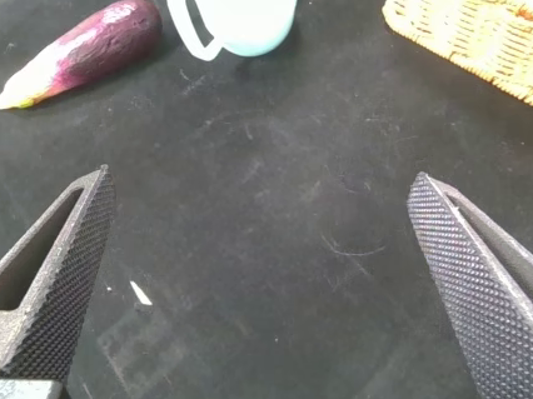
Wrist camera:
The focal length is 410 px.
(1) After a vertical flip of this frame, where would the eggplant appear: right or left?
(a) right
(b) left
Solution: (b)
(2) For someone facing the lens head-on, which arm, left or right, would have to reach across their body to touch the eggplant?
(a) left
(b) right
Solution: (a)
